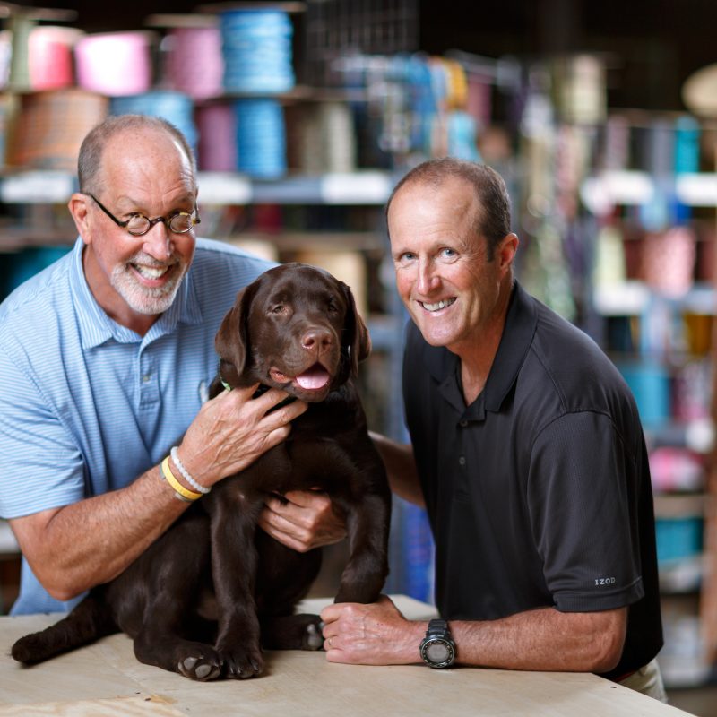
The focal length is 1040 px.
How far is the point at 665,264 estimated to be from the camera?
220 inches

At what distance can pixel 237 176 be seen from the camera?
4.22 meters

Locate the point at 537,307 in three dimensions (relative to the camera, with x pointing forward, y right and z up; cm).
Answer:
(230, 39, 11)

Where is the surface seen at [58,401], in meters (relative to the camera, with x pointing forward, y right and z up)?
(2.41, -0.69, -0.10)

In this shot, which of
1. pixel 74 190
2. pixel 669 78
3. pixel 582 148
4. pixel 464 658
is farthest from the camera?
pixel 669 78

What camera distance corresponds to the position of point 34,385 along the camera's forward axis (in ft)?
7.83

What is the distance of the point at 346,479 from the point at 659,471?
3.41m

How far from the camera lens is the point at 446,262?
86.7 inches

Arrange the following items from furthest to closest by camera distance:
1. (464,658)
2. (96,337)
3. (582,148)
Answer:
(582,148), (96,337), (464,658)

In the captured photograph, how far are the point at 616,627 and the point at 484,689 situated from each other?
0.93 ft

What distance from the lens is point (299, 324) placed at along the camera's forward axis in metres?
2.16

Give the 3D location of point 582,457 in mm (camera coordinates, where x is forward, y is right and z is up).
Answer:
(2000, 429, -190)

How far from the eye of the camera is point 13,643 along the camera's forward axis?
2.18 metres

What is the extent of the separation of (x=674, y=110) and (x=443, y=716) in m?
7.23

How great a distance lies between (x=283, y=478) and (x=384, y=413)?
91.6 inches

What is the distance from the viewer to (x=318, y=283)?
224 centimetres

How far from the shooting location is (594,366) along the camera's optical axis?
2.12m

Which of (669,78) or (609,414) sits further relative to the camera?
(669,78)

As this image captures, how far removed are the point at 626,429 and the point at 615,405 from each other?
6 centimetres

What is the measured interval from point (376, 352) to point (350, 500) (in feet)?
7.47

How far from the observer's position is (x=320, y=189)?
13.9 feet

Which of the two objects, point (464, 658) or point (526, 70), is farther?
point (526, 70)

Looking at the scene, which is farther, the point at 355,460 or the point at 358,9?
the point at 358,9
